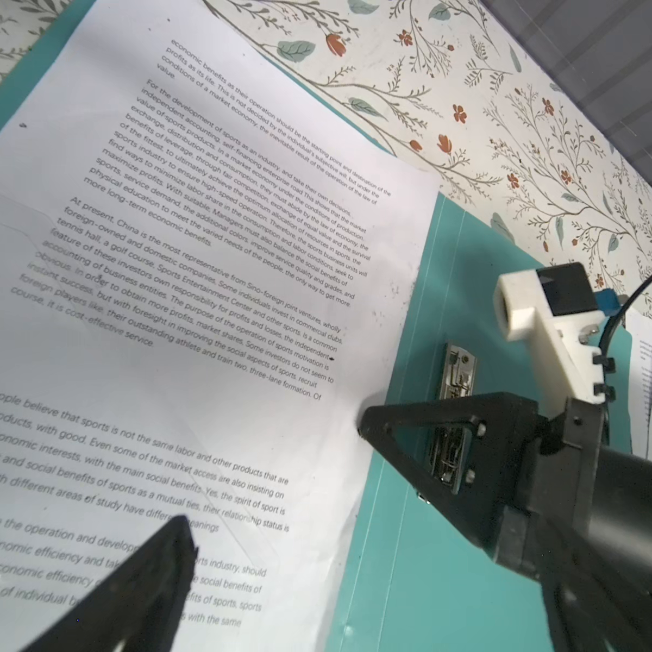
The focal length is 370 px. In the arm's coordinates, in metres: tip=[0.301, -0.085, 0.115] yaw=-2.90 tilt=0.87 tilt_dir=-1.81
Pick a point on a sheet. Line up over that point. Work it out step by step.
Sheet: pixel (118, 351)
Where the gripper would land: (260, 490)
Gap right in the picture ≈ -0.068 m
Gap up in the picture ≈ 0.059 m
Picture right, in the arm's axes = (cos(yaw), sin(yaw)) = (cos(-2.90), sin(-2.90)) = (-0.971, -0.239)
Picture up, in the arm's axes = (-sin(yaw), cos(yaw)) = (0.239, -0.971)
Move = gap right × picture right + gap up × picture up = -0.068 × (-0.971, -0.239) + 0.059 × (0.239, -0.971) = (0.080, -0.041) m
Target = tip + move = (0.301, -0.085) + (0.080, -0.041) = (0.381, -0.126) m
Distance to move = √(0.080² + (-0.041)²) = 0.090 m
Lined up before the move (within 0.02 m)? 0.090 ≥ 0.02, so no
